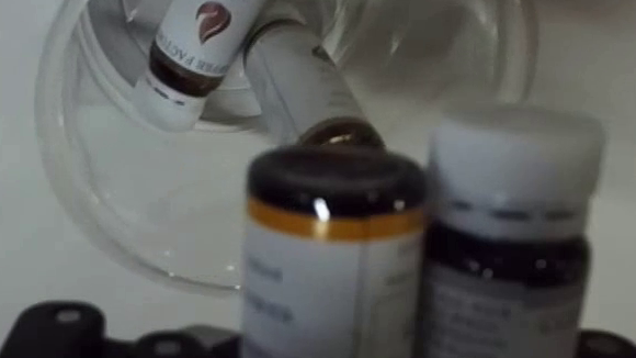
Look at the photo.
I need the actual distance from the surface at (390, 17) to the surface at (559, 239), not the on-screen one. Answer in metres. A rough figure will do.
0.17 m
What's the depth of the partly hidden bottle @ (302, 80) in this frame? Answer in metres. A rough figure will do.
0.21 m
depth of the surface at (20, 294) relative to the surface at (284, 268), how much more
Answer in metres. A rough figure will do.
0.19 m
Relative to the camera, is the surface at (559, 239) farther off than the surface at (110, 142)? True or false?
False
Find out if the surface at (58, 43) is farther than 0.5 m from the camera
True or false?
False
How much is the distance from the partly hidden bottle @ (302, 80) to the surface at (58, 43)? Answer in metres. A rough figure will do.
0.08 m
